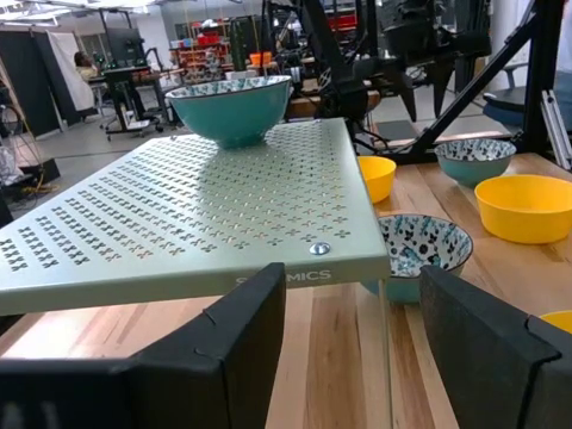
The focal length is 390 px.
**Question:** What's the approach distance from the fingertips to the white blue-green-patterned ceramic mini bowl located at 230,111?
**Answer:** Approx. 10.2 in.

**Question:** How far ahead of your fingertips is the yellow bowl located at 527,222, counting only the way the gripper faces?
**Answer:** Approx. 12.0 in.

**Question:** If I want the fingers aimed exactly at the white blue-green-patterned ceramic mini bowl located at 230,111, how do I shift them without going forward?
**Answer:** 3.8 in to the left, 1.1 in up.

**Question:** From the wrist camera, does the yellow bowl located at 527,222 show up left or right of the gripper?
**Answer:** Right.

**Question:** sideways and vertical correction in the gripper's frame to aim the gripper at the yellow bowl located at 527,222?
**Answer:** 8.4 in to the right, 3.7 in down.

